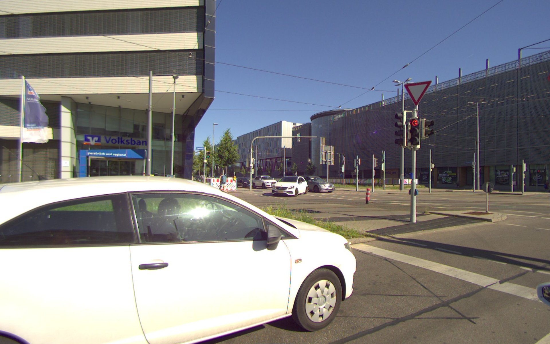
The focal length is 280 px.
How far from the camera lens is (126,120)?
3125 centimetres

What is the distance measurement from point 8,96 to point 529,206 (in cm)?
4108

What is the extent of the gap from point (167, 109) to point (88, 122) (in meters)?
7.91

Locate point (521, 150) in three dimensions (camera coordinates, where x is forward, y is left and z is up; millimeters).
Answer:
(51740, -44828, 4109)

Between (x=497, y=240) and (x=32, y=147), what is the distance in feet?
125

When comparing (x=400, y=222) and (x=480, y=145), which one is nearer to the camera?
(x=400, y=222)

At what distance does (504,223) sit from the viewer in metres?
8.69

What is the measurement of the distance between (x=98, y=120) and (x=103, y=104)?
5.93 ft

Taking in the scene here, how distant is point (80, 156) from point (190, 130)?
10.6 metres

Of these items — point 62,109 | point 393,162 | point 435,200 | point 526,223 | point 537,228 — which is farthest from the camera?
point 393,162

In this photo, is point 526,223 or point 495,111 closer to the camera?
point 526,223

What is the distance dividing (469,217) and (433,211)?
1298mm

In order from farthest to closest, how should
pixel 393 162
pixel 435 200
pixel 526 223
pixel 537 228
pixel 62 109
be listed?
1. pixel 393 162
2. pixel 62 109
3. pixel 435 200
4. pixel 526 223
5. pixel 537 228

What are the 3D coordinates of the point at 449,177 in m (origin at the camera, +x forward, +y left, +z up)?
(63.84, -39.12, -0.71)

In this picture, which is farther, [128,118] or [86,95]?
[128,118]

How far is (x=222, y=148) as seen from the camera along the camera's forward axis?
35721 millimetres

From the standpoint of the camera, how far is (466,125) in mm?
60509

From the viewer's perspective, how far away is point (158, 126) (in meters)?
36.7

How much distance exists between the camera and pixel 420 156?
2728 inches

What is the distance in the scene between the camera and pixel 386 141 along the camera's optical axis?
78.9 meters

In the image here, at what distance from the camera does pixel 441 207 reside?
1247 centimetres

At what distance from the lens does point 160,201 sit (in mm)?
2296

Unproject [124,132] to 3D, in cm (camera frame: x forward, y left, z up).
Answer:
(3084, 1671, 434)
